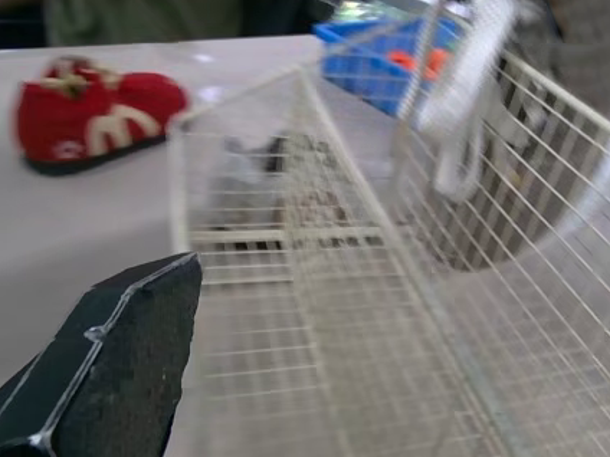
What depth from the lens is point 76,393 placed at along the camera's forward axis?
6.4cm

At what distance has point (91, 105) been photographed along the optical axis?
43.5 cm

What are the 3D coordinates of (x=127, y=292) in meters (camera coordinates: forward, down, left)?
(0.078, 0.008, 0.023)

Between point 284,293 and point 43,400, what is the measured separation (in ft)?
0.928

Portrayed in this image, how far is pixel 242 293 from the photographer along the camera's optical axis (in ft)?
1.121

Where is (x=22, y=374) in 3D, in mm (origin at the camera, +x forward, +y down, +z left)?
(66, 16, 31)

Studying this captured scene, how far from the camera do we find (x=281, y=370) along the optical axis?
0.298 m

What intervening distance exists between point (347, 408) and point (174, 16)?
775 mm

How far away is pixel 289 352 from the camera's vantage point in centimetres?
30.7

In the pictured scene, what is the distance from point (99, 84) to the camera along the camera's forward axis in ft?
1.451

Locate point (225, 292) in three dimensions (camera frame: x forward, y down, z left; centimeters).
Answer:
(34.2, 3.8, 4.7)

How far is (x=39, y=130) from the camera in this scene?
42.8cm

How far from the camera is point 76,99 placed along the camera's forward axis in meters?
0.432

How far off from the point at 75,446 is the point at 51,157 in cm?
41.3

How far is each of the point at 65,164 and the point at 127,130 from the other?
2.04 inches

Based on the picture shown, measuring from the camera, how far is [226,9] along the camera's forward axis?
2.956ft
